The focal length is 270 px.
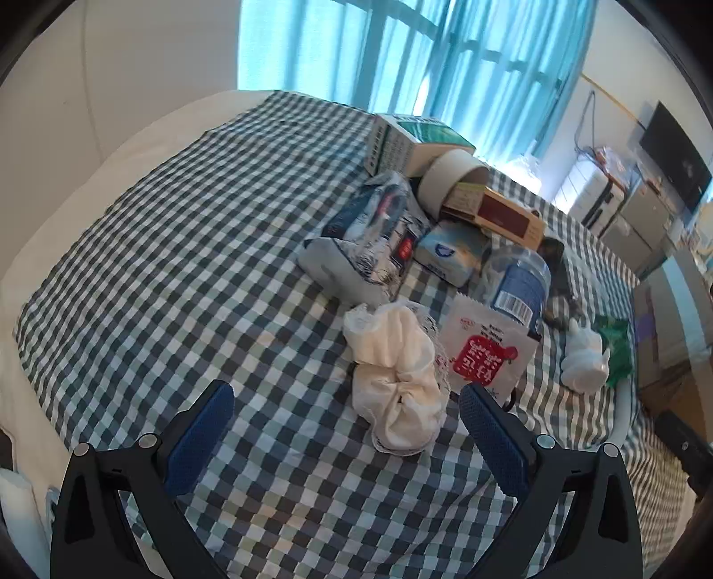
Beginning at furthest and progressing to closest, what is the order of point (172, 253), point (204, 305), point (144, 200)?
point (144, 200), point (172, 253), point (204, 305)

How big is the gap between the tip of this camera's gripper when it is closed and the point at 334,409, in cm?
4.3

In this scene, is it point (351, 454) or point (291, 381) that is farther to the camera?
point (291, 381)

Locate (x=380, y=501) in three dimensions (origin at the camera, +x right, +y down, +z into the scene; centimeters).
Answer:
(2.1, 11.6, 13.3)

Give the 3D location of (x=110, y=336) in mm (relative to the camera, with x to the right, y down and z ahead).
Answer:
(-190, 24, 162)

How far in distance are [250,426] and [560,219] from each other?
18.56 inches

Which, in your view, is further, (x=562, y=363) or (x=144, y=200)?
(x=144, y=200)

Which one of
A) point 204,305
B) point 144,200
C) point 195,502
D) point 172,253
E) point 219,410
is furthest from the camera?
point 144,200

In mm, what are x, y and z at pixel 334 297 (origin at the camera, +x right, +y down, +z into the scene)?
(-8, -7, 208)

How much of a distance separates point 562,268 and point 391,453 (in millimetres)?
238

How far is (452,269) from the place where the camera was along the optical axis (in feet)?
0.708

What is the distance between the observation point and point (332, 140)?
1.080 feet

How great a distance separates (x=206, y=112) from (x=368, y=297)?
0.445 meters

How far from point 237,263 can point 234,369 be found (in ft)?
0.293

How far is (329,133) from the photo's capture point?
0.338 m

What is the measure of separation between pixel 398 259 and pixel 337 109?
12.93 inches

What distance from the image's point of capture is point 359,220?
20.2cm

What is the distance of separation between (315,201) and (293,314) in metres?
0.130

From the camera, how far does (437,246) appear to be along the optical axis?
21.9 cm

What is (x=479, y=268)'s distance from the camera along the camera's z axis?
0.791 feet

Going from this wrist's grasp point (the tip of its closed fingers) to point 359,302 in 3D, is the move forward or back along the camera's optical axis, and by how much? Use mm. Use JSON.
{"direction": "forward", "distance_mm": 65}

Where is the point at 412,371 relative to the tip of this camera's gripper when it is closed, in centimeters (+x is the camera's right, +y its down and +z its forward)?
(3.6, 0.0, 1.1)

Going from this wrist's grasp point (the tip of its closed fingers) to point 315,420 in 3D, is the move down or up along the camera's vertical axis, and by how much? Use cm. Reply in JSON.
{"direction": "down", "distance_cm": 3.4}

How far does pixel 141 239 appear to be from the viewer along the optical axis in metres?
0.213

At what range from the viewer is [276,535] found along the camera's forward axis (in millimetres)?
116

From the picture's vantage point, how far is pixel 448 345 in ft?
0.573

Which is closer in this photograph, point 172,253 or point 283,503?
point 283,503
